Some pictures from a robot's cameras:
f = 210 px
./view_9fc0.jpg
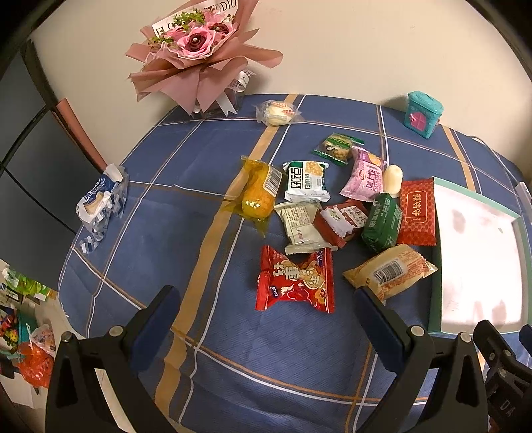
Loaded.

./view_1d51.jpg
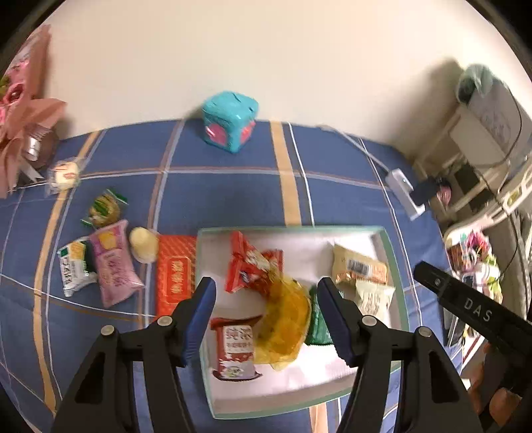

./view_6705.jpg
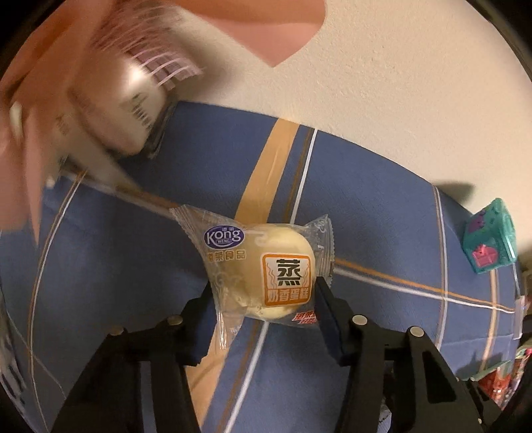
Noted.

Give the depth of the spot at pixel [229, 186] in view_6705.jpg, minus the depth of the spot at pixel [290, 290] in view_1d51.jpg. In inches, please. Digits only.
-2.1
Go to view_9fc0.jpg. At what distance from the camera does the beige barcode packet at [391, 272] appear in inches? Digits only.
6.8
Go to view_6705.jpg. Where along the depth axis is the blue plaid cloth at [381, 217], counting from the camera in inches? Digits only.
6.8
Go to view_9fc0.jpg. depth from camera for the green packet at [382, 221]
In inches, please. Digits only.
8.1
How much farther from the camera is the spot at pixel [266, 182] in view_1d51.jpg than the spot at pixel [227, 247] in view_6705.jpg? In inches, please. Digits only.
9.2
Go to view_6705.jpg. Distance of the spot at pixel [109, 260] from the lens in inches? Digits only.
5.1
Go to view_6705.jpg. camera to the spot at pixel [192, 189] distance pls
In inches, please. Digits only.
6.4
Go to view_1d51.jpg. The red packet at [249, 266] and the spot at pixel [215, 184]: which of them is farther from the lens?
spot at pixel [215, 184]
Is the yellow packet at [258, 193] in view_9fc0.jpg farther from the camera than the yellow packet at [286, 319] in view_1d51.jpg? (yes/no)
yes
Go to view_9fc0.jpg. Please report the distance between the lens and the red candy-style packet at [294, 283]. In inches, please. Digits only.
7.5
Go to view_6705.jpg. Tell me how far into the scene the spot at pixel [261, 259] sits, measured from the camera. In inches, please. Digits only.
3.8
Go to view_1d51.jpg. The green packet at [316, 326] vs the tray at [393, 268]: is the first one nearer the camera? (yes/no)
yes
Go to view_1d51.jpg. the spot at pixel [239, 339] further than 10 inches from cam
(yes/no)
no
